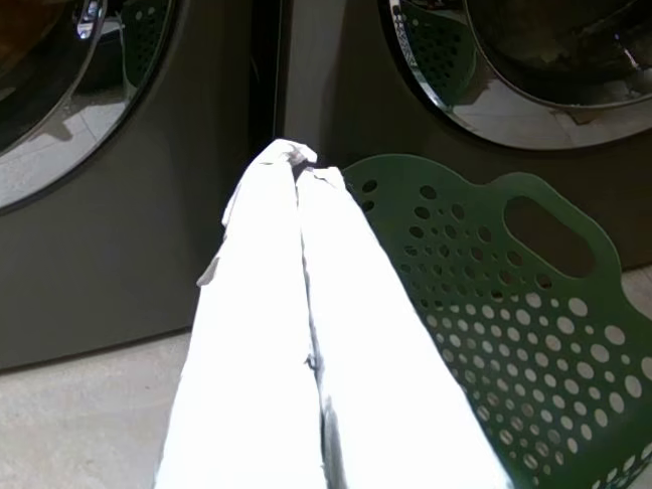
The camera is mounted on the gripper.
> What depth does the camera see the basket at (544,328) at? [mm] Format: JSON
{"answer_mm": 689}
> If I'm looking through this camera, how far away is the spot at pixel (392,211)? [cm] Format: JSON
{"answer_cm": 76.3}
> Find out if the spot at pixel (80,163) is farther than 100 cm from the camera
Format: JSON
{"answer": false}
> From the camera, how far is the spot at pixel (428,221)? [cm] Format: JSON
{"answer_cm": 75.5}
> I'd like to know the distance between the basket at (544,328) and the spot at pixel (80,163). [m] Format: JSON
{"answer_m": 0.487}
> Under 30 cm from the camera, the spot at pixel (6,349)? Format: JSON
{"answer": false}
